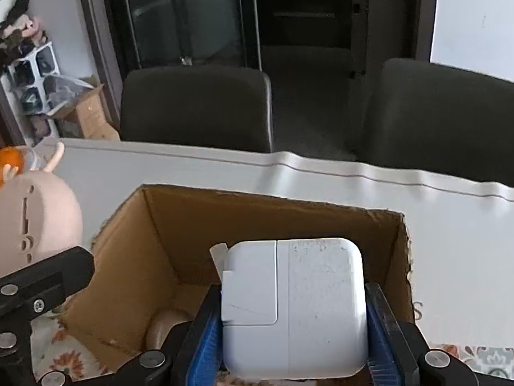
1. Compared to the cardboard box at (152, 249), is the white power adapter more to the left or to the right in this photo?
Right
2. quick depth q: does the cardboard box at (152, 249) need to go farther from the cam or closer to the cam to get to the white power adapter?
Closer
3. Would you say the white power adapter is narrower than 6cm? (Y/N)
Y
